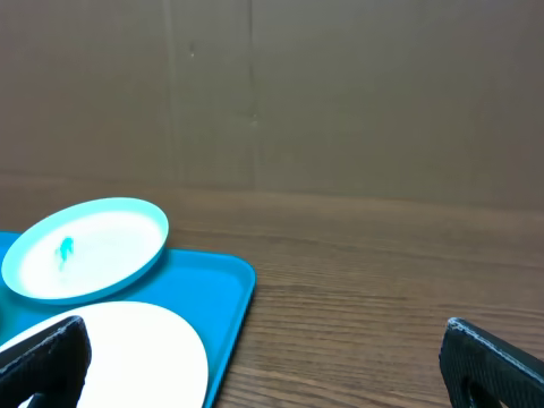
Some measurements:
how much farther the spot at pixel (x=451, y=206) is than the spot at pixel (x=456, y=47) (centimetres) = 8
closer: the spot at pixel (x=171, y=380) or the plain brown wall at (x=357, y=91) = spot at pixel (x=171, y=380)
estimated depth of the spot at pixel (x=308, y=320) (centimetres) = 36
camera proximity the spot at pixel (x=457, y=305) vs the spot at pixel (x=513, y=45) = spot at pixel (x=457, y=305)
